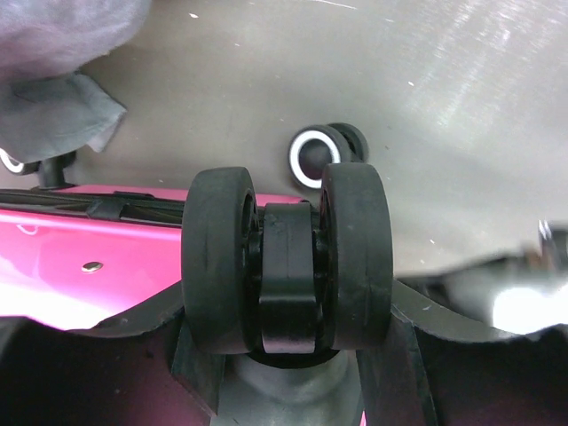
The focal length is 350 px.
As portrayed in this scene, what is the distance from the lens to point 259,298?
9.3cm

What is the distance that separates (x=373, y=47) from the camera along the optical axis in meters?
0.293

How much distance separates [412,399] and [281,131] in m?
0.287

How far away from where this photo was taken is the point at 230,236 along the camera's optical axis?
0.290ft

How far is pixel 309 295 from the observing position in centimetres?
9.3

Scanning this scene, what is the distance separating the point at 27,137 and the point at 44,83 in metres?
0.074

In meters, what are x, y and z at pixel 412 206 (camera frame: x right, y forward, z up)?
(0.113, 0.318, 0.007)

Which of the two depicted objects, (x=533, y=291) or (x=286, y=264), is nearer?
(x=286, y=264)

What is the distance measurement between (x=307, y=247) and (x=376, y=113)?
239 mm

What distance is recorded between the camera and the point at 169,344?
0.074 m

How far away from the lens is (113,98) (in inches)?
14.50

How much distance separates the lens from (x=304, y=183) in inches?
11.61

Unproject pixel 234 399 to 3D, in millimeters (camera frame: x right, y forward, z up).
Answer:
(-20, 125, -68)

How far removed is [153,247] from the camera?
0.235m

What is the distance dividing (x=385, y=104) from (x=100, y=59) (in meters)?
0.295

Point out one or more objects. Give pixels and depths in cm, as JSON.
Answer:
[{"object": "black rubber twin wheel", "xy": [357, 257], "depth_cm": 8.6}]

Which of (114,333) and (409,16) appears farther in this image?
(409,16)

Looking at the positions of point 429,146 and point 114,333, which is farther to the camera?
point 429,146
